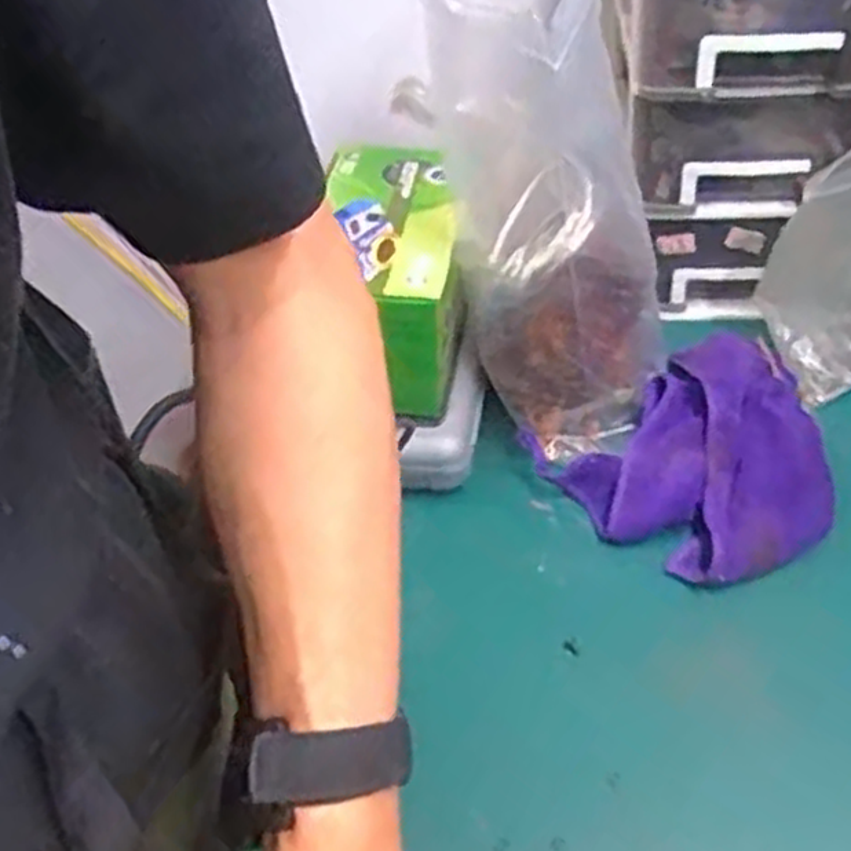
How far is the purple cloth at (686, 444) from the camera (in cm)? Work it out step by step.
Edge pixels: (596, 535), (809, 411)
Real size: about 16.0 cm
Size in the image = sqrt((809 - 596)^2 + (535 - 411)^2) = 246 px
Focal length: about 980 px
Depth = focal length * real size / size in the image = 980 * 16.0 / 246 = 63.7 cm
